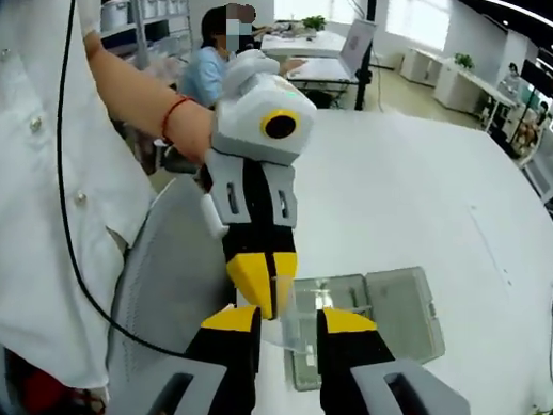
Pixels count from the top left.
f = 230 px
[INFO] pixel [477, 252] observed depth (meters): 0.347
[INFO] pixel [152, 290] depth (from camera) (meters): 0.227
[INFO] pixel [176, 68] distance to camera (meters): 1.079
